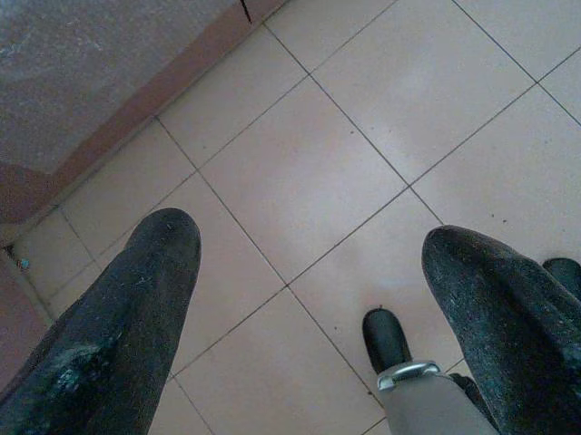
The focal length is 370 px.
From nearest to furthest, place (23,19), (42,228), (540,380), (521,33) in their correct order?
(540,380) < (23,19) < (521,33) < (42,228)

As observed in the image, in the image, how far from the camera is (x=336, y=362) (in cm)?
67.9

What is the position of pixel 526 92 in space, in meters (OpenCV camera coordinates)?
(0.429, -0.231, 0.662)

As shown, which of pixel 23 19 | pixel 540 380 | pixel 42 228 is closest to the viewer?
pixel 540 380

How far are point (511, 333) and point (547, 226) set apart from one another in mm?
705

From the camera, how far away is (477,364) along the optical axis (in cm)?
7.8

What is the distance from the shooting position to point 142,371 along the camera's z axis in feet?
0.213

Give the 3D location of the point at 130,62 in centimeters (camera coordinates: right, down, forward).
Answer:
(-26.6, -25.4, 58.7)

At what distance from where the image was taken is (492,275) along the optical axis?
0.232ft

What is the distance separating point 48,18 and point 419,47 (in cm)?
61.1

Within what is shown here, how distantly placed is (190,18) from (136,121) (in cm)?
25.9

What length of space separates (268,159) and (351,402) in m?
0.495

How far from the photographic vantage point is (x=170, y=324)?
0.078 m

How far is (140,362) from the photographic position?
0.210 feet

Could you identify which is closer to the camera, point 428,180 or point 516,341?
point 516,341

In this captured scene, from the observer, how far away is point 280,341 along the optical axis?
0.703 meters

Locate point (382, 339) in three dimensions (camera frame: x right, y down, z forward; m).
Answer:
(0.155, 0.212, 0.629)

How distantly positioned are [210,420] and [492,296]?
785mm

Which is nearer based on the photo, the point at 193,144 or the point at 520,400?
the point at 520,400

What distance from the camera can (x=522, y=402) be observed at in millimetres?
65

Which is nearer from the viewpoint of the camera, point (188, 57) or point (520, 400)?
point (520, 400)

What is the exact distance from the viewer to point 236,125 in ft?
2.479

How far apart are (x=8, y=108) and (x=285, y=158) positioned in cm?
45.0
